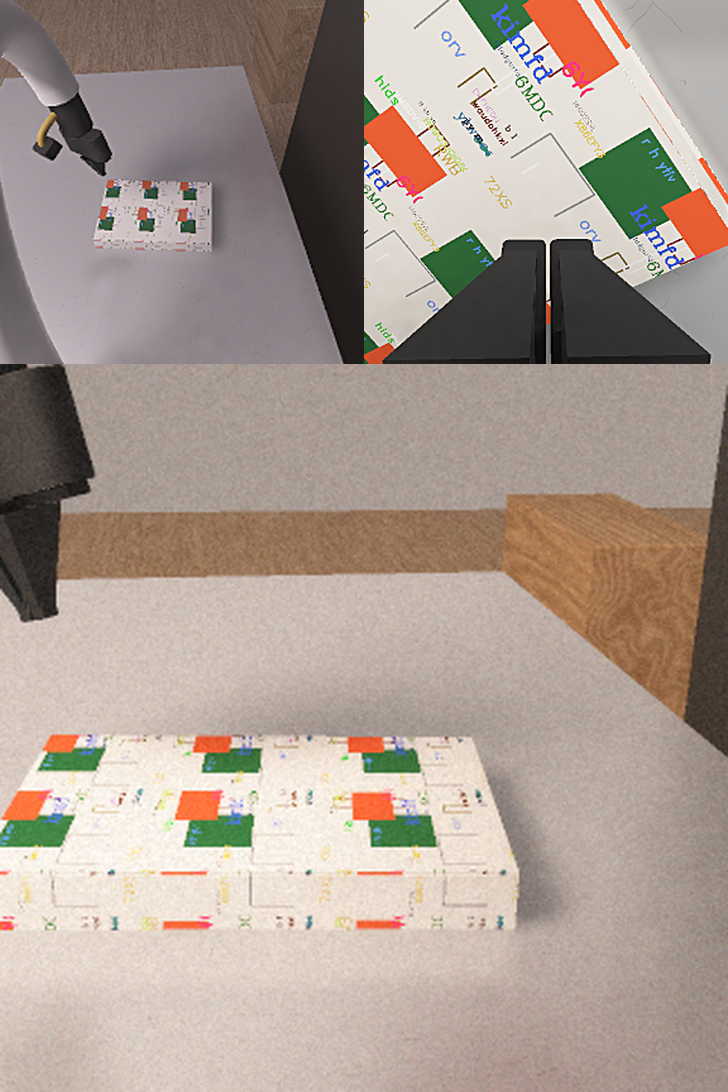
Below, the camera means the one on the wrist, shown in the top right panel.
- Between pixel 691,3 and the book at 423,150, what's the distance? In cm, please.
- Best guess: 11.1 centimeters.
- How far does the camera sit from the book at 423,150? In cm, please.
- It's 21.4 centimeters away.
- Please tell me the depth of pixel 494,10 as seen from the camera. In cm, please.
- That's 18.3 centimeters.
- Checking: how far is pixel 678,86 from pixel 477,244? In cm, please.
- 9.9 centimeters
